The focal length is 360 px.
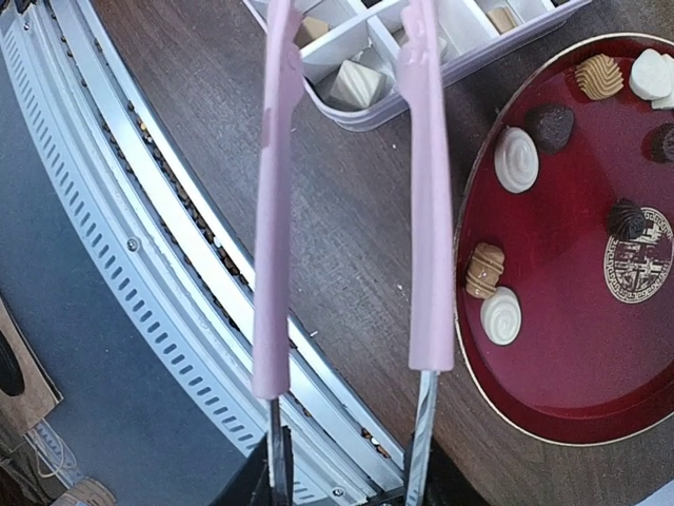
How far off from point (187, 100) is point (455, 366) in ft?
0.87

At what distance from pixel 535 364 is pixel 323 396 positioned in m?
0.16

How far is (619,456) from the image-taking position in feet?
0.78

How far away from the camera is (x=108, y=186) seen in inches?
9.37

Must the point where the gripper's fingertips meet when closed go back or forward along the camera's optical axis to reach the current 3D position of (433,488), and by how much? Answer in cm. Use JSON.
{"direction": "back", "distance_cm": 2.9}

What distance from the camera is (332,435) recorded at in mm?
265

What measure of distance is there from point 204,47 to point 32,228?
25.0 centimetres

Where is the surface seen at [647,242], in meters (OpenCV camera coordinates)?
(0.218, -0.005, 0.190)

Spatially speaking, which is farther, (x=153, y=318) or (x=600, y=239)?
(x=153, y=318)

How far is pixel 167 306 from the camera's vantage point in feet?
0.83

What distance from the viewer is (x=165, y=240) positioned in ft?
0.81

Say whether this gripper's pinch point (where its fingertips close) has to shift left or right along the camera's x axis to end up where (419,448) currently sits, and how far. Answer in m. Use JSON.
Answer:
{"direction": "right", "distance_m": 0.017}

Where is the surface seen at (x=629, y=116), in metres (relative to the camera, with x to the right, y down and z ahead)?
(0.193, -0.090, 0.174)

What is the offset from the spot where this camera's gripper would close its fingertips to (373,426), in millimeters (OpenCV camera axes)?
(23, 83, 165)

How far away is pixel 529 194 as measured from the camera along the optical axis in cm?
19.9

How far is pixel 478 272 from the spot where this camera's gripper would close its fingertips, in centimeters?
14.2

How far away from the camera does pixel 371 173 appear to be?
0.21m

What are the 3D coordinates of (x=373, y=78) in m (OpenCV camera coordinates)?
(0.016, -0.089, 0.170)

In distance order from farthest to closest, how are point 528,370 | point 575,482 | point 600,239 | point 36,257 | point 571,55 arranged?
1. point 36,257
2. point 575,482
3. point 528,370
4. point 600,239
5. point 571,55

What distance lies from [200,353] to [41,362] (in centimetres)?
25.5

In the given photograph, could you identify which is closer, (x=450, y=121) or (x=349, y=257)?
(x=450, y=121)

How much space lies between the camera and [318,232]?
8.96 inches

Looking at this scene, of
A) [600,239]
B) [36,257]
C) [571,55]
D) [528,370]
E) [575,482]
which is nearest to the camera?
[571,55]

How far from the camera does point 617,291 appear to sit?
0.662ft

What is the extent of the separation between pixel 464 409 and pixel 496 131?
7.81 inches

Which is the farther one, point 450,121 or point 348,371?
point 348,371

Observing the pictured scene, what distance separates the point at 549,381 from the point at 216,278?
0.848 ft
